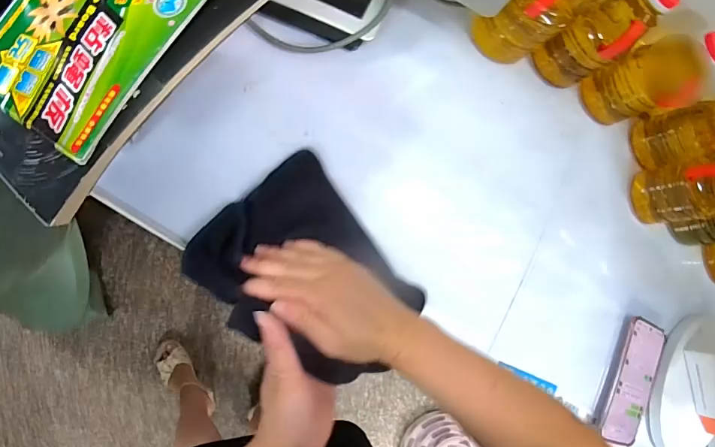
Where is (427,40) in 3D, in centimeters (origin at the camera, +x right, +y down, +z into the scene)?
(7.9, -20.7, 48.8)

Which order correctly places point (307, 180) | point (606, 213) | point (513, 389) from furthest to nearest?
1. point (606, 213)
2. point (307, 180)
3. point (513, 389)

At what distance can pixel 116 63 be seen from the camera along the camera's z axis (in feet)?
0.88

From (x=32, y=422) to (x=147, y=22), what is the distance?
1.31 meters

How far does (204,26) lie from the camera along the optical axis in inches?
11.56

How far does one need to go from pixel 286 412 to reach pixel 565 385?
33.2cm

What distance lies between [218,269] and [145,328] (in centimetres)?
91.1

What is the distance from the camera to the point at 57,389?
1.05 metres

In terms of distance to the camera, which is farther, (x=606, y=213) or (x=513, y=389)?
(x=606, y=213)

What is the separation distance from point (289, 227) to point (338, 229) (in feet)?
0.15

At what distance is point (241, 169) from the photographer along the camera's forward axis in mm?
412

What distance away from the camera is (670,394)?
0.47 m

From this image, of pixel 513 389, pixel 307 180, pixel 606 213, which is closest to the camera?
pixel 513 389

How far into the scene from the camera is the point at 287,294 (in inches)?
14.24

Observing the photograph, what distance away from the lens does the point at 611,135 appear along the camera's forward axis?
1.712ft

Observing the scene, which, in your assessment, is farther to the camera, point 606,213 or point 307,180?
point 606,213

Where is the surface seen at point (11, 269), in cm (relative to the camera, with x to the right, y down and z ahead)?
(-64.3, 7.2, 67.8)

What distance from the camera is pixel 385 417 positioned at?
1.24m

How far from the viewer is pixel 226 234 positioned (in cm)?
38.4

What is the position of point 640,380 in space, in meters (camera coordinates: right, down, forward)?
(0.358, 0.191, 0.478)

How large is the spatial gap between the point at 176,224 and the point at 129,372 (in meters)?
0.93

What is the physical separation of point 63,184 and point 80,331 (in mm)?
1048
